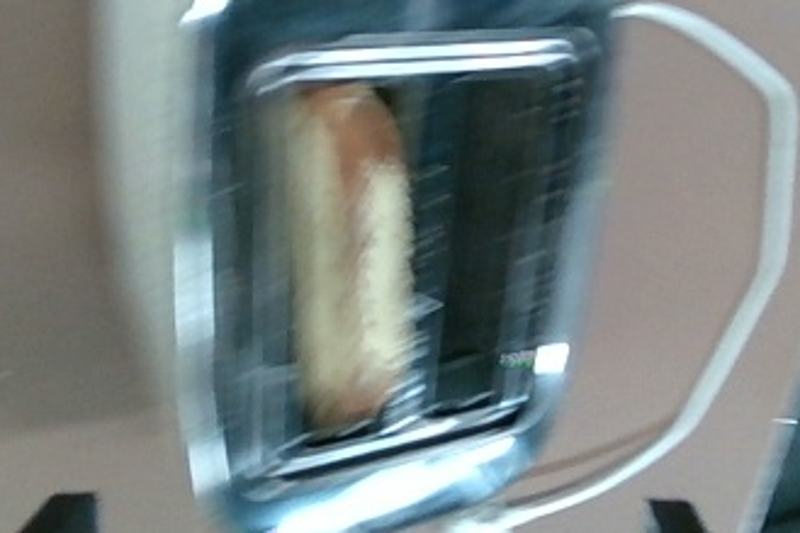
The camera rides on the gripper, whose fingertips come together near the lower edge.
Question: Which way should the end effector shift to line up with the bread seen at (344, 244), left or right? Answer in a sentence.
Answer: For the bread seen at (344, 244), it's left.

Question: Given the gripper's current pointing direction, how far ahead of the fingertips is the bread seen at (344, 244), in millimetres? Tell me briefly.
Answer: Looks like 141 mm.

